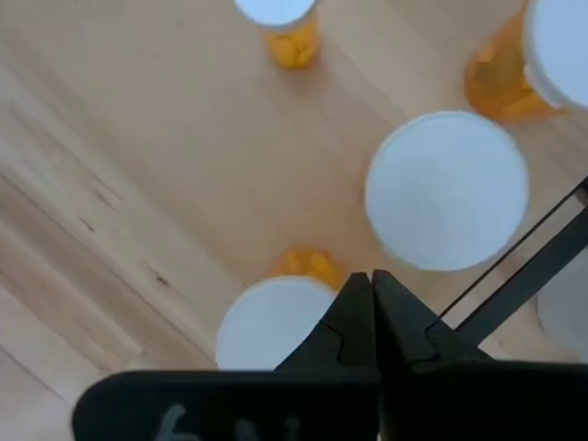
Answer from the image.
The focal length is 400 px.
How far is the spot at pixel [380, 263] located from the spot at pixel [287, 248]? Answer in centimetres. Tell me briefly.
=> Somewhere around 4.3 centimeters.
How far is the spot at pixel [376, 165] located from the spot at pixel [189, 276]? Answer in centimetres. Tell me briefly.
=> Somewhere around 26.9 centimeters.
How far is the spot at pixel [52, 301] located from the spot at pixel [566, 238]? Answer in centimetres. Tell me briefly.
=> Somewhere around 38.5 centimeters.
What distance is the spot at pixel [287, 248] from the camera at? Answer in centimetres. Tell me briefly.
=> Close to 18.0 centimeters.
